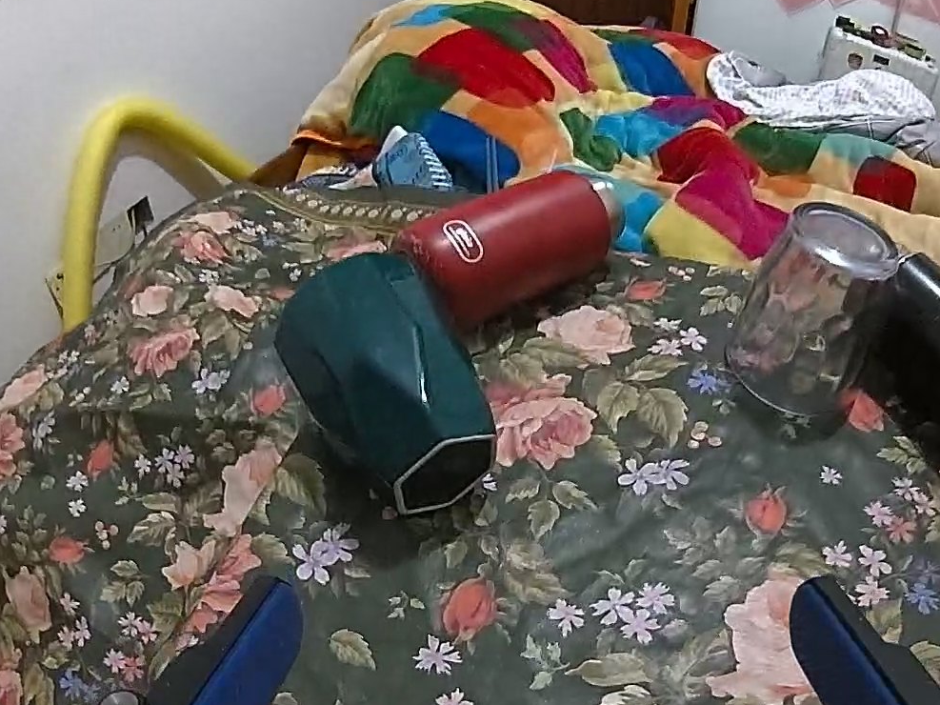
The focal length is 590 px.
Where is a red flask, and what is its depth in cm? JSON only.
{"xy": [517, 247], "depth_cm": 27.7}
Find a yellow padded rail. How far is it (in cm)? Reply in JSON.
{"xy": [83, 200], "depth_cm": 81.6}
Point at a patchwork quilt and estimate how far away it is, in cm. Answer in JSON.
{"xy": [593, 80], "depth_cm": 79.0}
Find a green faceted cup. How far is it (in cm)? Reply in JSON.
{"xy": [384, 385], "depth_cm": 19.6}
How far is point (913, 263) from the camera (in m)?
0.26
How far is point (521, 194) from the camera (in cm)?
28.7
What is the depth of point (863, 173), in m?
0.65
